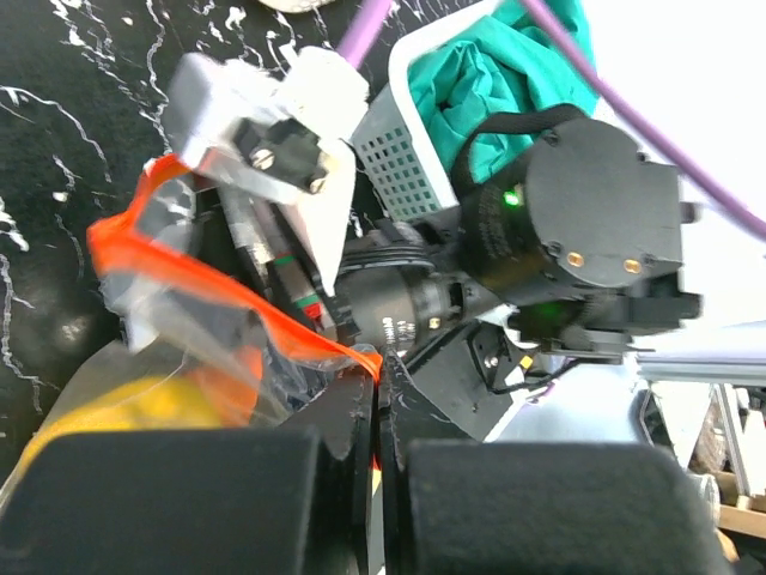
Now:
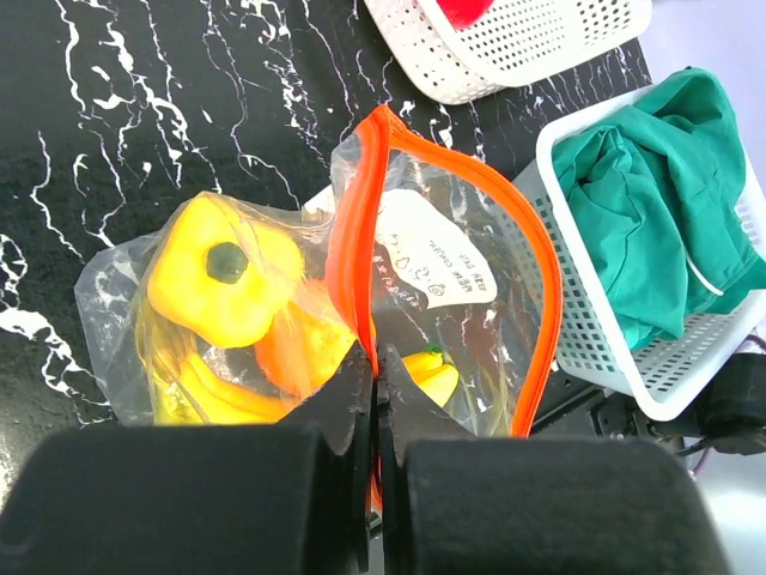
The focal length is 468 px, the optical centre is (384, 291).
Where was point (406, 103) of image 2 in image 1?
[233, 11]
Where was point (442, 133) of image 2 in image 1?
[283, 49]
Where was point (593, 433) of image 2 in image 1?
[471, 360]
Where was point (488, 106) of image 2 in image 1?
[337, 13]
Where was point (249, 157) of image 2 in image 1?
[11, 90]
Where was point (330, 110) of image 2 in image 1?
[129, 20]
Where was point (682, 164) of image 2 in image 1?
[542, 84]
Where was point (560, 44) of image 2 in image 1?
out of view
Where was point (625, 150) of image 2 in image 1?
[484, 69]
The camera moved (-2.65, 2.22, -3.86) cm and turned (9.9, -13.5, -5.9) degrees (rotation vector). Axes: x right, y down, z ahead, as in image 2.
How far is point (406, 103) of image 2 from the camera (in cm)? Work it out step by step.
In image 1: (233, 11)
Lens distortion: small
Without the rotation = (233, 11) rotated by (-9.9, 13.5, 5.9) degrees = (377, 113)
Disparity in x = 377 - 406 = -29 px
Pixels from centre = 377 - 384 = -7 px
Depth = (focal length * move right - pixels from centre * move ahead) / disparity = (468 * (-2.65) - (-7) * (-3.86)) / (-29) = (-1240.2 - 27.02) / (-29) = -1267.22 / (-29) = 43.7 cm
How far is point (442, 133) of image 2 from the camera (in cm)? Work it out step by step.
In image 1: (283, 49)
Lens distortion: small
Without the rotation = (283, 49) rotated by (-9.9, 13.5, 5.9) degrees = (417, 144)
Disparity in x = 417 - 442 = -25 px
Pixels from centre = 417 - 384 = 33 px
Depth = (focal length * move right - pixels from centre * move ahead) / disparity = (468 * (-2.65) - 33 * (-3.86)) / (-25) = (-1240.2 - (-127.38)) / (-25) = -1112.82 / (-25) = 44.5 cm
